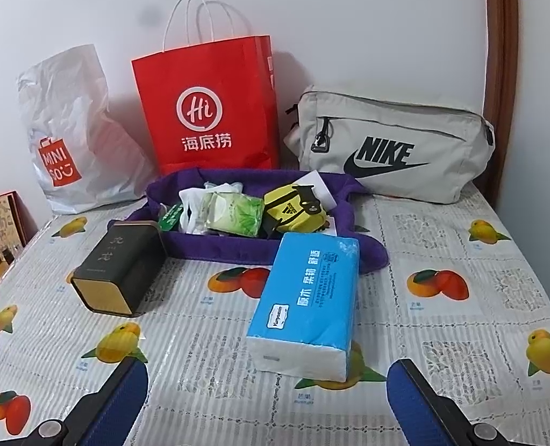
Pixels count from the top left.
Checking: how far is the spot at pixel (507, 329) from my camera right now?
Approx. 30.0 centimetres.

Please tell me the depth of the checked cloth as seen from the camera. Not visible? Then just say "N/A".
N/A

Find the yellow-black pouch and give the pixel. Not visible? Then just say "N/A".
(296, 210)

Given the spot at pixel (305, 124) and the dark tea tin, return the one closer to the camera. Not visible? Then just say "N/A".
The dark tea tin.

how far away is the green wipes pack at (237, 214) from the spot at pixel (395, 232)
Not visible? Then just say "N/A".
Approx. 22.9 centimetres.

